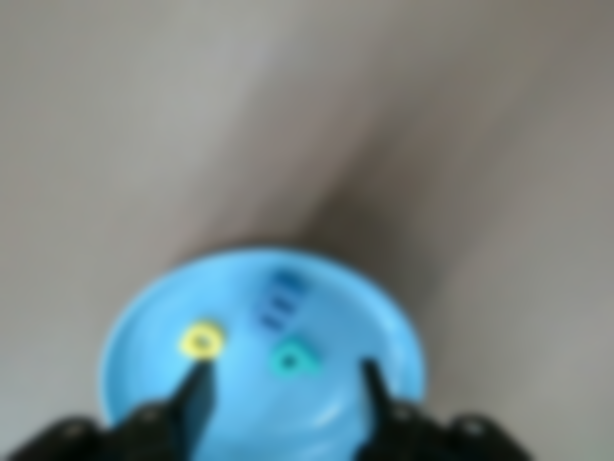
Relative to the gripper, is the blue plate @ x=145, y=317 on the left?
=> yes
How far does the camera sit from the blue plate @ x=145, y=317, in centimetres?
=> 21.9 centimeters
